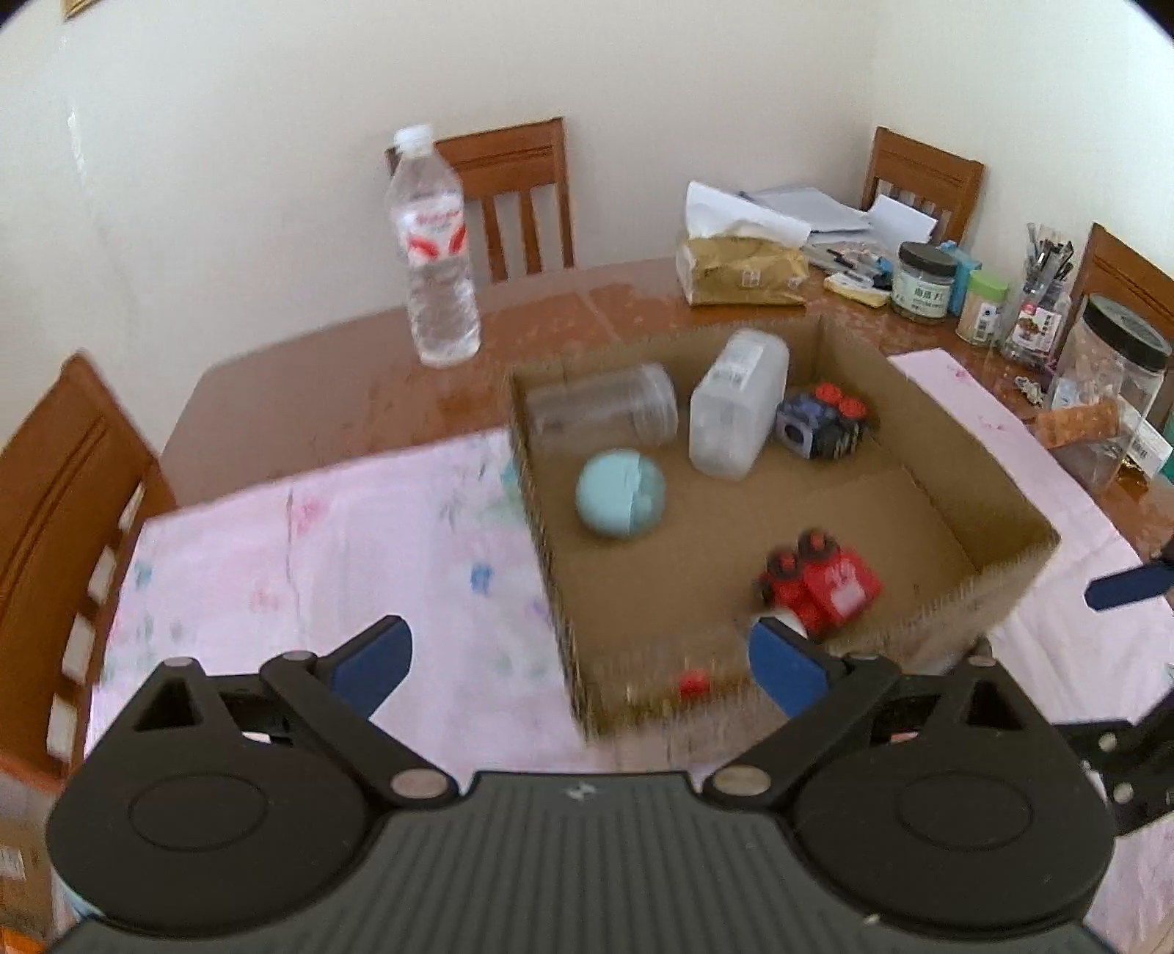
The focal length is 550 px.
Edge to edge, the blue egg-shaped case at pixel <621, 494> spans 5.0 centimeters.
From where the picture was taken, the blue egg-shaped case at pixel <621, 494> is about 29.9 centimeters away.
